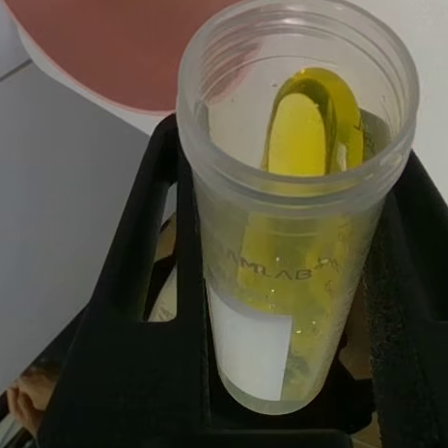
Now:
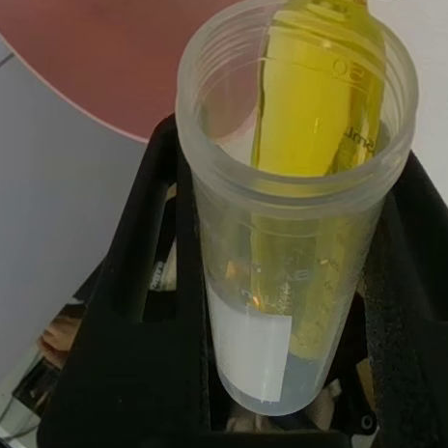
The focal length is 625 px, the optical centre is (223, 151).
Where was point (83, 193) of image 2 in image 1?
[70, 229]
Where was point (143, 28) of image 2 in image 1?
[144, 18]
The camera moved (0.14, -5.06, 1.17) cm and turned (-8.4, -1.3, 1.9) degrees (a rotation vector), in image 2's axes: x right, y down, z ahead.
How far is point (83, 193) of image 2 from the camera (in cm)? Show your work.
Match in image 1: (70, 229)
Lens distortion: small
Without the rotation = (70, 229) rotated by (8.4, 1.3, -1.9) degrees = (87, 142)
Parallax in y = 142 − 193 = -51 px
Pixels from centre = 142 − 151 = -9 px
Depth = (focal length × move down − pixels from centre × move ahead) / parallax = (625 × (-5.06) − (-9) × 1.17) / (-51) = (-3162.5 − (-10.53)) / (-51) = -3151.97 / (-51) = 61.8 cm
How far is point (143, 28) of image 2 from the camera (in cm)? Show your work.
Match in image 1: (144, 18)
Lens distortion: small
Without the rotation = (144, 18) rotated by (8.4, 1.3, -1.9) degrees = (149, -78)
Parallax in y = -78 − 28 = -106 px
Pixels from centre = -78 − 151 = -229 px
Depth = (focal length × move down − pixels from centre × move ahead) / parallax = (625 × (-5.06) − (-229) × 1.17) / (-106) = (-3162.5 − (-267.93)) / (-106) = -2894.57 / (-106) = 27.3 cm
